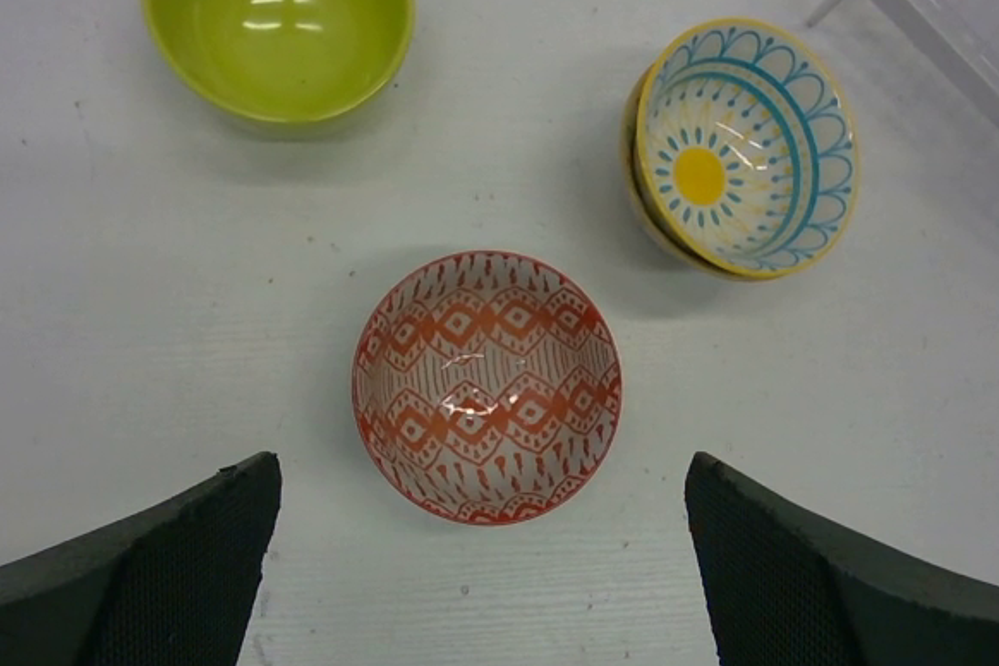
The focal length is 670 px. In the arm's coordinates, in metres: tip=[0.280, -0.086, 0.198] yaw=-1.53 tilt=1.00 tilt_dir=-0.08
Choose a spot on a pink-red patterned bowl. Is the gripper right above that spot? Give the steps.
Pink-red patterned bowl: at (488, 387)
Going straight down, the gripper lands at: (429, 493)
Gap right in the picture ≈ 0.031 m
Gap up in the picture ≈ 0.052 m
Picture right, in the arm's axes = (cos(yaw), sin(yaw)) = (cos(-1.53), sin(-1.53)) = (0.041, -0.999)
Picture up, in the arm's axes = (-sin(yaw), cos(yaw)) = (0.999, 0.041)
Move = gap right × picture right + gap up × picture up = 0.031 × (0.041, -0.999) + 0.052 × (0.999, 0.041) = (0.053, -0.029) m
New position = tip + move = (0.280, -0.086) + (0.053, -0.029) = (0.333, -0.115) m
Length of the move = √(0.053² + (-0.029)²) = 0.060 m
Lined up (within 0.02 m)? 0.060 ≥ 0.02, so no
